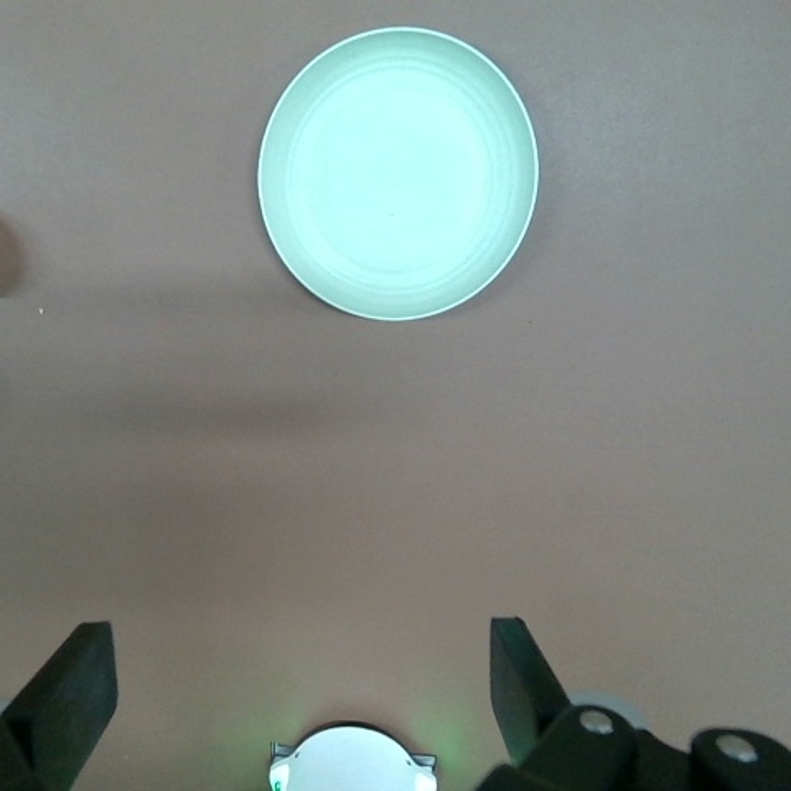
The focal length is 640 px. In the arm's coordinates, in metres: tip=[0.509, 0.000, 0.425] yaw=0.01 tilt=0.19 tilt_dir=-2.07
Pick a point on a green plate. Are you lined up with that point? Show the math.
Green plate: pixel (397, 172)
Where the gripper would land: (372, 331)
Gap right in the image ≈ 0.021 m
Gap up in the image ≈ 0.135 m
Image right, in the arm's axes = (cos(yaw), sin(yaw)) = (cos(0.01), sin(0.01)) = (1.000, 0.010)
Image up, in the arm's axes = (-sin(yaw), cos(yaw)) = (-0.010, 1.000)
Move = gap right × image right + gap up × image up = 0.021 × (1.000, 0.010) + 0.135 × (-0.010, 1.000) = (0.020, 0.135) m
Target = tip + move = (0.509, 0.000) + (0.020, 0.135) = (0.529, 0.135) m
Length of the move = √(0.020² + 0.135²) = 0.136 m
Lined up (within 0.02 m)? 0.136 ≥ 0.02, so no
